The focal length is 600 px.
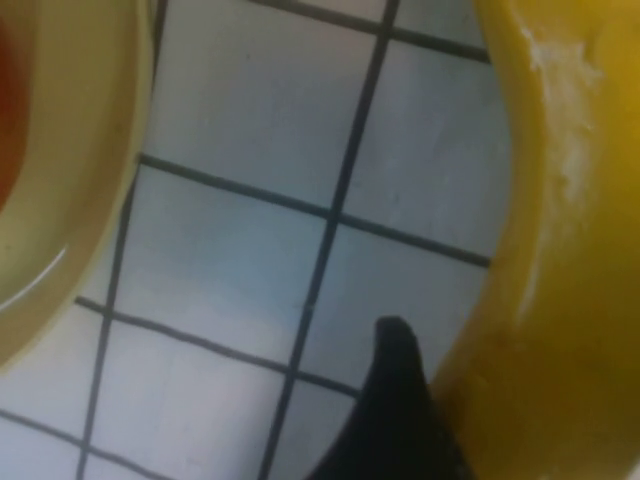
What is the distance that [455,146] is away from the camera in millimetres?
148

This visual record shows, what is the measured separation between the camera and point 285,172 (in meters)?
0.158

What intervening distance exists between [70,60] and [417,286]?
109 mm

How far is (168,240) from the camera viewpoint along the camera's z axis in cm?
17.1

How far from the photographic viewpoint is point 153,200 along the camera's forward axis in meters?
0.170

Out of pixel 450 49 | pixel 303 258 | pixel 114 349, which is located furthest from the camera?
pixel 114 349

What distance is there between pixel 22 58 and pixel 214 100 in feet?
0.176

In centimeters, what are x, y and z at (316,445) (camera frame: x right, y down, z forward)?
(0.0, 5.5, 17.5)

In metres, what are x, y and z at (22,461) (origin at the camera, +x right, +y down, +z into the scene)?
(-0.097, 0.069, 0.201)

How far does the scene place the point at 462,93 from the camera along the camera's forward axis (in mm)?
145

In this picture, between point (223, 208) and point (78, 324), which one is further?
point (78, 324)

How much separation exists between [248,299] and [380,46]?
7.5 cm

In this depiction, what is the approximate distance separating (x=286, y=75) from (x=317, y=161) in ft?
0.073

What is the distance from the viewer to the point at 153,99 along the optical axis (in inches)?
6.45

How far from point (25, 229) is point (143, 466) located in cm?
8.1

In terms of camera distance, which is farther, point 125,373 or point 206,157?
point 125,373

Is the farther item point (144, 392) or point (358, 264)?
point (144, 392)

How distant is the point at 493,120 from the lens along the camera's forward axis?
145mm

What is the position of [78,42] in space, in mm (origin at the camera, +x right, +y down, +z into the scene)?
(-63, -55, 160)

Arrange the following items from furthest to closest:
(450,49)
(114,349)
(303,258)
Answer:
(114,349) > (303,258) > (450,49)

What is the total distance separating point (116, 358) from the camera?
0.185 meters

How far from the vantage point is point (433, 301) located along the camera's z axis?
158 millimetres
